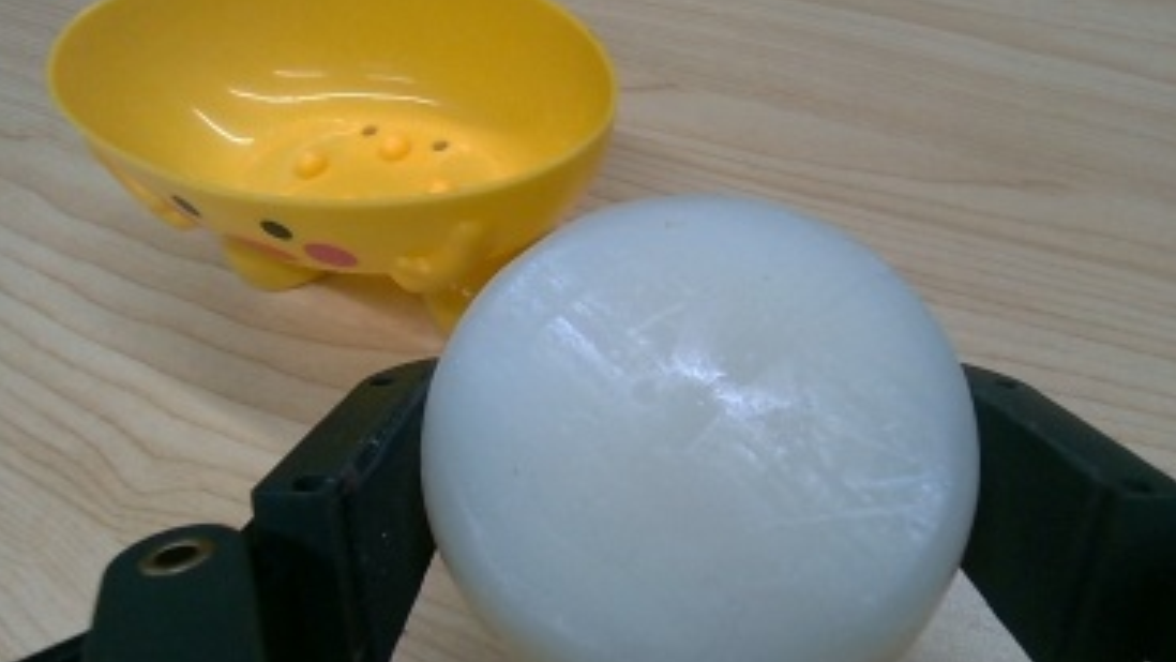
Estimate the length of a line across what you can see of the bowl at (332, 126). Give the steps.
Actual span ≈ 9.7 cm
Edge pixels: (101, 163), (596, 163)
Apparent span = 596 - 101 = 495 px
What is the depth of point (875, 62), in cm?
21.6
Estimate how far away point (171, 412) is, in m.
0.168
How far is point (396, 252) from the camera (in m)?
0.133
